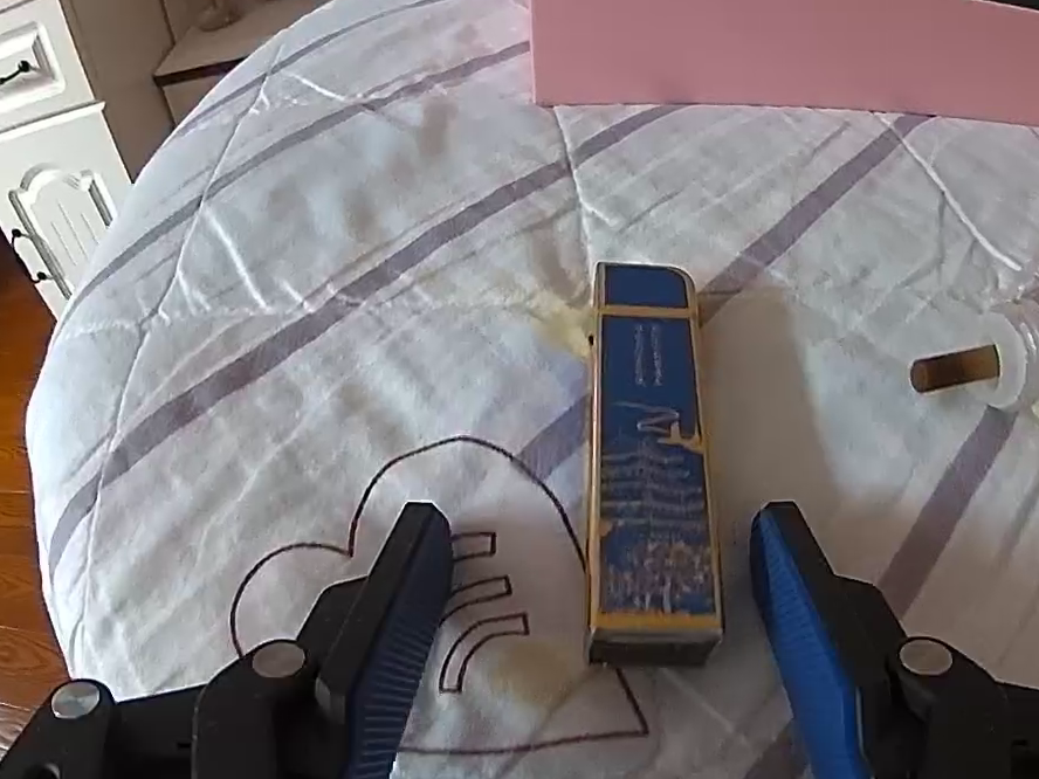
Estimate the distance from the camera to the long blue-and-gold box at 653,454. (in inches) Around 4.6 inches
width of the long blue-and-gold box at 653,454 (inches)? Around 0.8 inches
If you stretched a string from the long blue-and-gold box at 653,454 straight to the pink open box at 846,56, how long would it be (inches)? Around 6.4 inches
